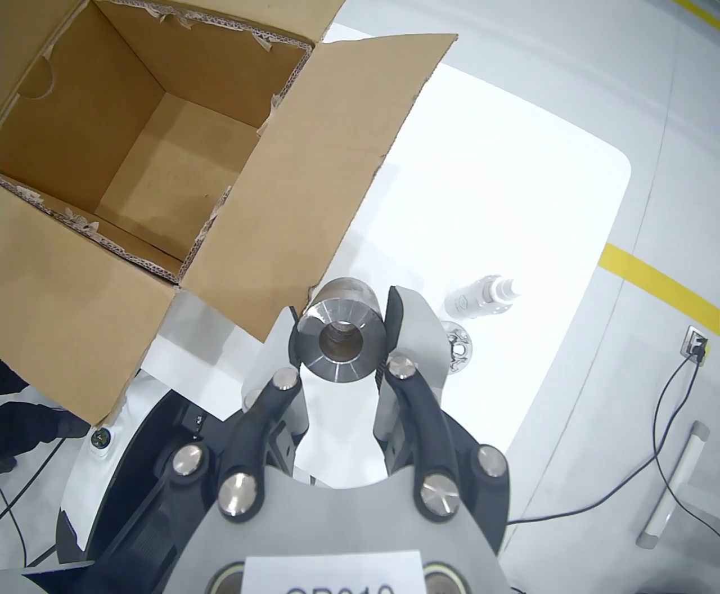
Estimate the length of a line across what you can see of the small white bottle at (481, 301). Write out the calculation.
Actual span ≈ 3.6 cm
Edges: (474, 282), (487, 315)
Span in the image = √((487 - 474)² + (315 - 282)²) = 35 px
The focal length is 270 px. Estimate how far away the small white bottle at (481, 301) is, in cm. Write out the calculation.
Distance = focal length × actual span / span in the image = 270 × 3.6 / 35 = 27.8 cm
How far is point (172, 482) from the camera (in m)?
0.069
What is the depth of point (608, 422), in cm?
85.7
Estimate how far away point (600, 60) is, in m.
1.025
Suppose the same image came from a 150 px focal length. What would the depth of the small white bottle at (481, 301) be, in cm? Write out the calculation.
Distance = focal length × actual span / span in the image = 150 × 3.6 / 35 = 15.4 cm
